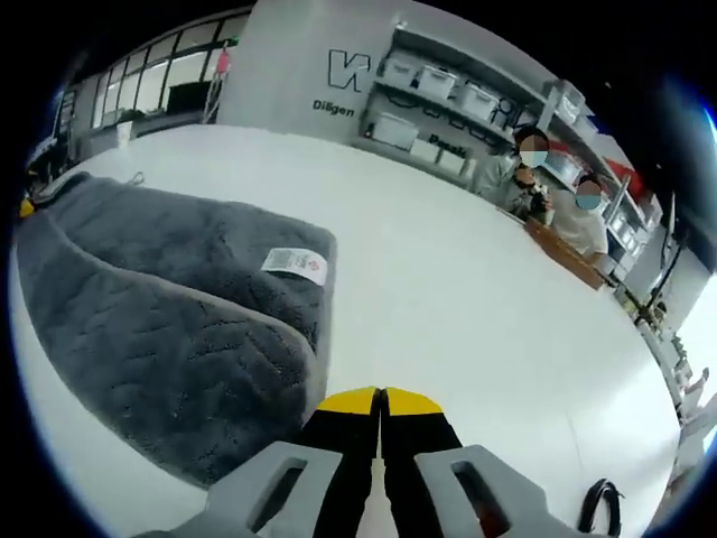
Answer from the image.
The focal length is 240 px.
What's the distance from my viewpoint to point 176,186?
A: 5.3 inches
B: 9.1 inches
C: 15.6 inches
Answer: B
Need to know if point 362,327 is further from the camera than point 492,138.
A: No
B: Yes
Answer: A
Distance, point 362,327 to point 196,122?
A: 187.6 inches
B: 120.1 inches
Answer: B
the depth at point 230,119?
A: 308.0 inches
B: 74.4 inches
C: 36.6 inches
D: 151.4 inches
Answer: B
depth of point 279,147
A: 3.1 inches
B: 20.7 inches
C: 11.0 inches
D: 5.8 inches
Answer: B
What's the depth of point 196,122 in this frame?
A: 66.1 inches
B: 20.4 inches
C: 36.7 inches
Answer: A
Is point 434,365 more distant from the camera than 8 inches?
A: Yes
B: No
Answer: B
